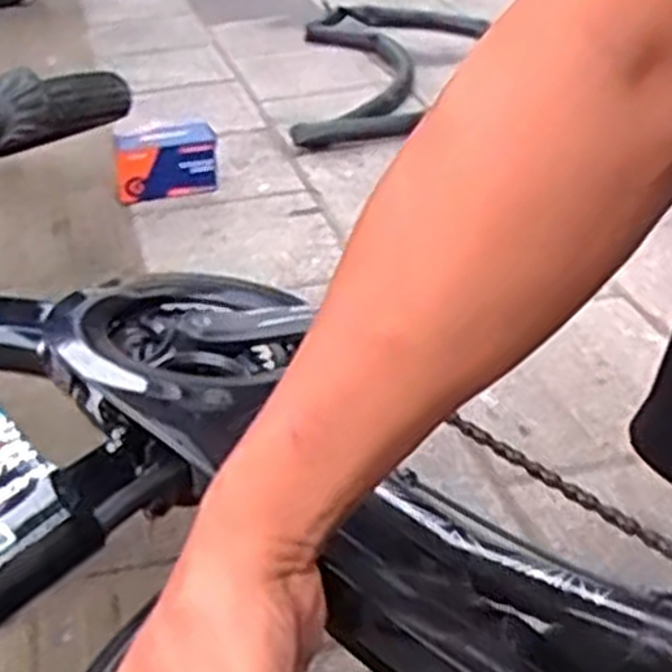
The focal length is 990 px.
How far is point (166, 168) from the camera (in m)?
1.347
